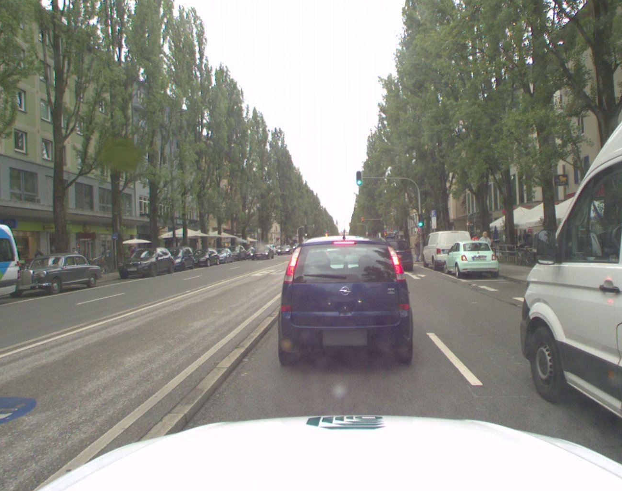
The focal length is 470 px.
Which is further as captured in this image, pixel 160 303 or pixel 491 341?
pixel 160 303

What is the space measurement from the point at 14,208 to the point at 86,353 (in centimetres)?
2822

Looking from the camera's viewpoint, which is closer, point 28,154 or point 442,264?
point 442,264

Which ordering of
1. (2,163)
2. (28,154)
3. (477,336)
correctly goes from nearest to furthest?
(477,336) → (2,163) → (28,154)

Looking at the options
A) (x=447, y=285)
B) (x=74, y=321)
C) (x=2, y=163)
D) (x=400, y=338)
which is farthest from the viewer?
(x=2, y=163)

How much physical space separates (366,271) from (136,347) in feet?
11.2

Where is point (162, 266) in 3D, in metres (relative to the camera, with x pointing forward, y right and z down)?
(28.28, -8.64, 1.22)

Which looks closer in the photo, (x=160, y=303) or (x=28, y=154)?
(x=160, y=303)

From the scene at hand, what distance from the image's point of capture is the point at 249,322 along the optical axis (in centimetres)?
845

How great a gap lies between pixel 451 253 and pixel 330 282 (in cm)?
1518

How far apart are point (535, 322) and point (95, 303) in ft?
41.3

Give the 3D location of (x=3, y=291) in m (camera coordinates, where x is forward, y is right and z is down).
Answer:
(15.43, -9.66, 1.44)

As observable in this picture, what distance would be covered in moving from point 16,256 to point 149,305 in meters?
7.47

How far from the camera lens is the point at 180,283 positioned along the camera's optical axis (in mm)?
20492

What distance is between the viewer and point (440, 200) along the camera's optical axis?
43.9 m

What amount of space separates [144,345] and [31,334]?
355 cm

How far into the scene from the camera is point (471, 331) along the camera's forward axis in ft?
25.1

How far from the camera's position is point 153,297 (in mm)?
14783

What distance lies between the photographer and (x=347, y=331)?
5.34m

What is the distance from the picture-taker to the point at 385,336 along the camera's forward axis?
5370 millimetres

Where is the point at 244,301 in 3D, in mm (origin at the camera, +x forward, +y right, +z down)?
(11662, -1573, 1360)

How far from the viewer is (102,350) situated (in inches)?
259

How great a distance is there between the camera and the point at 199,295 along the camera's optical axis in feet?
43.8
